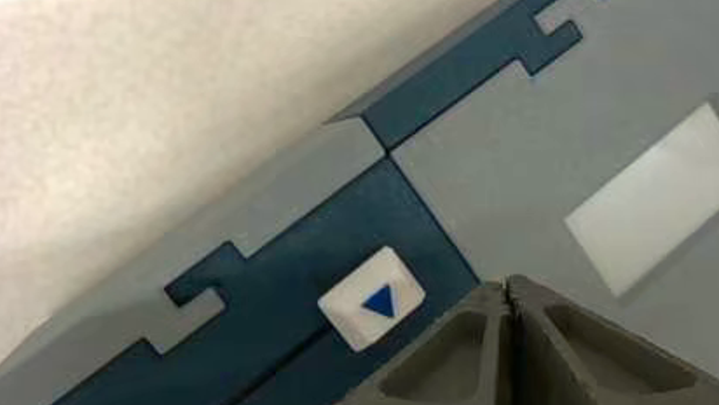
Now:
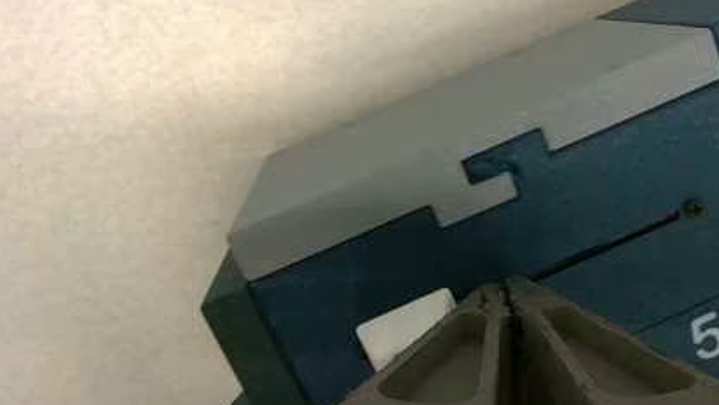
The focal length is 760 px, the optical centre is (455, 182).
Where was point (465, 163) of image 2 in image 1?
[167, 289]
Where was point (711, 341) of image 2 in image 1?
hidden
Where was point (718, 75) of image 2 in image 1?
[380, 154]
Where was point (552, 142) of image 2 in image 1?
[245, 249]
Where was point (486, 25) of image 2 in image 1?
[228, 154]
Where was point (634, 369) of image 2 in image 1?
on the gripper
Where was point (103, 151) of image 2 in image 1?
out of view
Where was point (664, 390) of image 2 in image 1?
on the gripper
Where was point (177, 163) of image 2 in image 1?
out of view
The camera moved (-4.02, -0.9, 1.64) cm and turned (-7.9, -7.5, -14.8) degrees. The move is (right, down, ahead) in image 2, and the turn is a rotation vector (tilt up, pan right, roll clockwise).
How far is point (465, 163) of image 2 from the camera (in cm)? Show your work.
Match in image 1: (167, 289)
Lens distortion: small
With the camera's turn undone = (167, 289) rotated by (7.9, 7.5, 14.8) degrees = (272, 121)
Shift in x = 272 - 465 = -193 px
Pixels from centre = 272 - 455 = -183 px
Depth = (focal length * move right - pixels from centre * move ahead) / shift = (760 * (-4.02) - (-183) * 1.64) / (-193) = (-3055.2 - (-300.12)) / (-193) = -2755.08 / (-193) = 14.3 cm
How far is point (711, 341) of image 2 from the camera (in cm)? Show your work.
Match in image 1: hidden, so can't triangulate
Depth ≈ 15.7 cm
